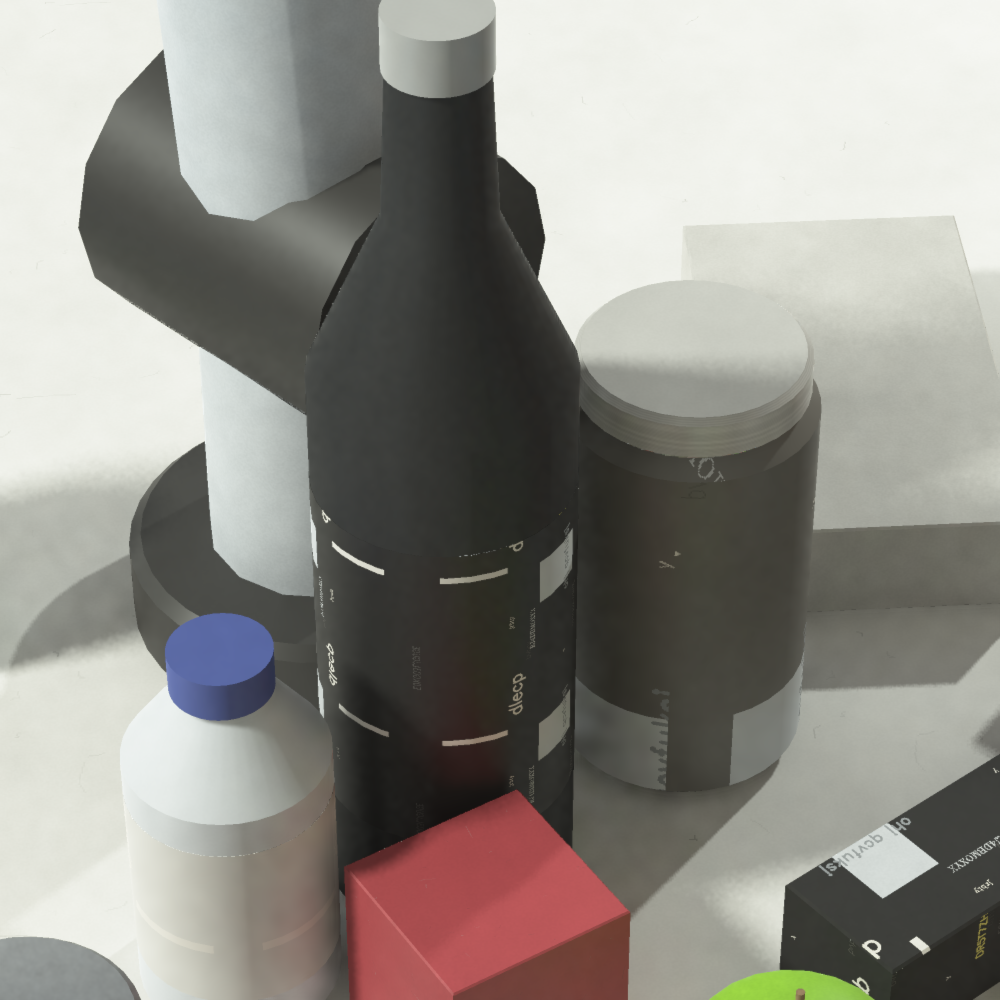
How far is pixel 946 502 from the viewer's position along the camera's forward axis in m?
1.17

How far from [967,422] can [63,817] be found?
33.3 cm

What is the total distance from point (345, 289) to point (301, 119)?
7.7cm

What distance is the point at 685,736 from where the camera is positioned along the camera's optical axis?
3.599 feet

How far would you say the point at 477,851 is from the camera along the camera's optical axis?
101.8 cm

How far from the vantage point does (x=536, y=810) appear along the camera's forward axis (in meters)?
1.03

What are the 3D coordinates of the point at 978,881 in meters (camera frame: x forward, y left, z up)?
(1.039, -0.139, -0.111)

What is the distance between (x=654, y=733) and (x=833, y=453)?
5.68 inches

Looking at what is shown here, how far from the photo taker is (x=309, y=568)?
1.13 metres

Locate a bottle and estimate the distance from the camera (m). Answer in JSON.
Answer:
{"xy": [443, 471], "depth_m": 0.958}

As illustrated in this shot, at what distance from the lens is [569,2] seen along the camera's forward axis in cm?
148.0

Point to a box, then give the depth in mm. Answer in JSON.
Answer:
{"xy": [884, 401], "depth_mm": 1215}

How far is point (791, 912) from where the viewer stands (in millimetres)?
1043

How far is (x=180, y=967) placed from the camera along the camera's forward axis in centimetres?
102.9

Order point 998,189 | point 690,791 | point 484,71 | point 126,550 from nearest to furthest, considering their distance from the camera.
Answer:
point 484,71 < point 690,791 < point 126,550 < point 998,189

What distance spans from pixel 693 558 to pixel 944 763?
13.3cm

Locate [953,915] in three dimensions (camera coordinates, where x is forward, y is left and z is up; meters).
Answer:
(1.029, -0.131, -0.120)

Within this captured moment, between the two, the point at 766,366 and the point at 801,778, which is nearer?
the point at 766,366

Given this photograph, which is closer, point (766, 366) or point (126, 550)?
point (766, 366)
